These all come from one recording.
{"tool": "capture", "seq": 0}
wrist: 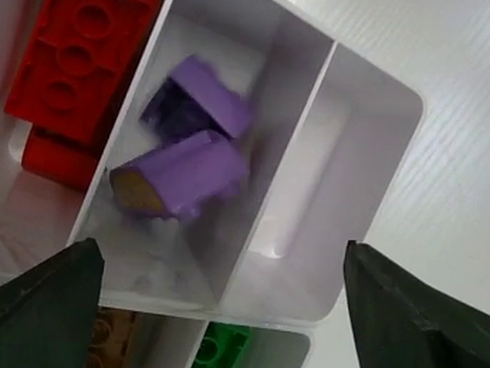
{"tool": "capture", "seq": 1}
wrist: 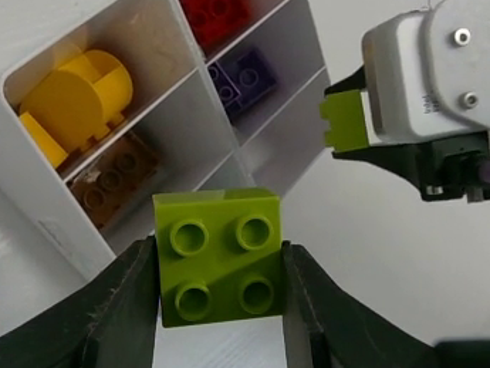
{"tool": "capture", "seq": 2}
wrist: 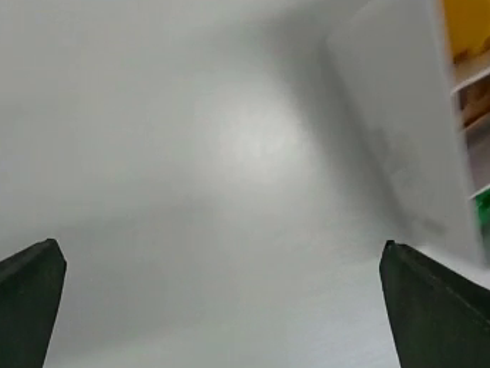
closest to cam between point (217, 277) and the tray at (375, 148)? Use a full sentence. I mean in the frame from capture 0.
Between point (217, 277) and the tray at (375, 148), the one more in the foreground is point (217, 277).
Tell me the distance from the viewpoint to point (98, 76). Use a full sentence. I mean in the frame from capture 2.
The photo places point (98, 76) at a depth of 12.1 in.
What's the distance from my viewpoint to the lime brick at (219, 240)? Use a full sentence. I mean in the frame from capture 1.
The distance from the camera to the lime brick at (219, 240) is 5.4 in.
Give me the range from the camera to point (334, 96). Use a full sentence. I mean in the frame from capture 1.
The z-distance from the camera to point (334, 96) is 12.0 in.
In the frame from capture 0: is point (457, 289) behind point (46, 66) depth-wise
yes
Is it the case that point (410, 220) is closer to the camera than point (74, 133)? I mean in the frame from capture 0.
no
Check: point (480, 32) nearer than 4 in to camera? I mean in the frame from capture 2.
no
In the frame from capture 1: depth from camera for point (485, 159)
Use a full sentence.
The camera is separated from point (485, 159) by 7.8 in.
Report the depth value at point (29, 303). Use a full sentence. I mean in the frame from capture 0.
Relative to the camera, point (29, 303) sits at a depth of 4.0 in.
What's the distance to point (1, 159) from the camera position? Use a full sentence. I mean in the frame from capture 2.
Along the camera's viewing axis, point (1, 159) is 11.8 in out.
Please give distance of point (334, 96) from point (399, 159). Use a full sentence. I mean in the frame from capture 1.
Point (399, 159) lies at a distance from point (334, 96) of about 2.1 in.
